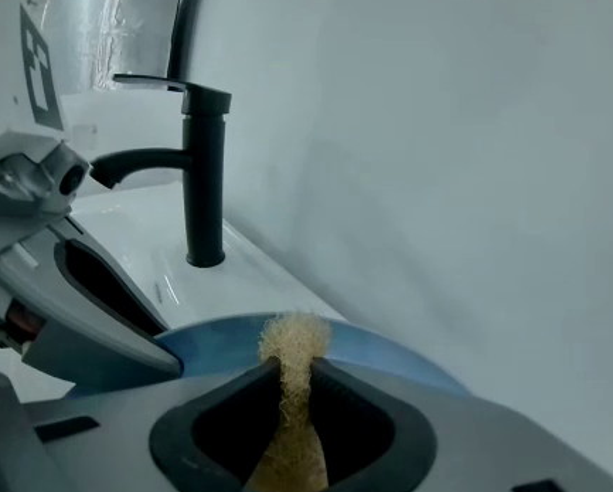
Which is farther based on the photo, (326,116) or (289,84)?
(289,84)

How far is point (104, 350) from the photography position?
5.6 cm

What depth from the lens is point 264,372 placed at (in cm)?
8.6

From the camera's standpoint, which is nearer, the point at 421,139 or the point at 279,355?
the point at 279,355

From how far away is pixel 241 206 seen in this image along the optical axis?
324 mm

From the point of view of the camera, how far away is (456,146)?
123 millimetres

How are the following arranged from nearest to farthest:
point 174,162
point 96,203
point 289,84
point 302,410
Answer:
point 302,410, point 174,162, point 289,84, point 96,203

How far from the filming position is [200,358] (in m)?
0.110

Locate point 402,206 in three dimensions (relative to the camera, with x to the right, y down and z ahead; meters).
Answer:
(0.075, -0.031, 0.158)

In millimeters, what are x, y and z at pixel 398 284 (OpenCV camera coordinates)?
(76, 31, 168)

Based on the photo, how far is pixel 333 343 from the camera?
0.137 metres

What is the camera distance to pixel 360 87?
162mm

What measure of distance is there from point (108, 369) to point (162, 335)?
0.040 metres

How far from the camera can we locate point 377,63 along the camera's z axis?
0.146 meters

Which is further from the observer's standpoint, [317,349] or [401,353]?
[401,353]

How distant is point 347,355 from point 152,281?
0.683ft

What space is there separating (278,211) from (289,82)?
0.157m

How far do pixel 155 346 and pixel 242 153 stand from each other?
0.290m

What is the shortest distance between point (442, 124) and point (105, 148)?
0.615 m

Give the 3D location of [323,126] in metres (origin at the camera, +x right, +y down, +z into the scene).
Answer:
(0.018, -0.118, 0.197)

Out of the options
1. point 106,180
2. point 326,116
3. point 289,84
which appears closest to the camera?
point 106,180

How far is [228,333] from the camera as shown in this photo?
12.1 centimetres

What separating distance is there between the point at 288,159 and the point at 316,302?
0.530 ft
